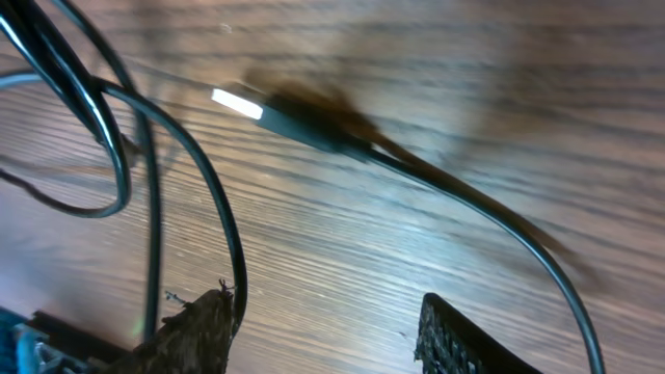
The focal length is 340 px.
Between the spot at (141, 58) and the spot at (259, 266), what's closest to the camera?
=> The spot at (141, 58).
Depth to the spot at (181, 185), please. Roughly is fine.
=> 0.16 m.
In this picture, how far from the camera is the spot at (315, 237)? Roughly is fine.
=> 0.15 m.
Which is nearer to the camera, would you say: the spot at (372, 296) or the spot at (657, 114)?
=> The spot at (657, 114).
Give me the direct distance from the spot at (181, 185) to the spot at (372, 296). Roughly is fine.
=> 0.11 m.
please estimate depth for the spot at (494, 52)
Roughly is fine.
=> 0.08 m.
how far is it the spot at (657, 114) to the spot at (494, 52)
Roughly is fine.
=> 0.04 m.
